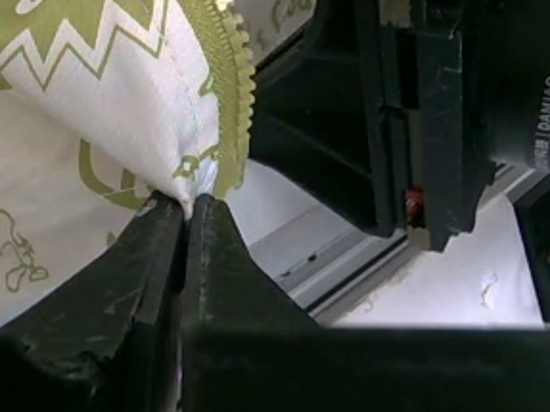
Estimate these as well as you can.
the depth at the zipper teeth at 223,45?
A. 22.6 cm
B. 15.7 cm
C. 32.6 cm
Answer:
B
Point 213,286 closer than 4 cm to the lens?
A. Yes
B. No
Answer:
B
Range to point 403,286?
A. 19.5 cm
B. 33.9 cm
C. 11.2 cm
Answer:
B
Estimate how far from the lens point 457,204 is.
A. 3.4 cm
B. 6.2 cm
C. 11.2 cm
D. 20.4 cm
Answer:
D
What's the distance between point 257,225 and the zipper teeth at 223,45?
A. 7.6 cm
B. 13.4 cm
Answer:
B
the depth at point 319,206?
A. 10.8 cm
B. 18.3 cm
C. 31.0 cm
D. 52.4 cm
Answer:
C
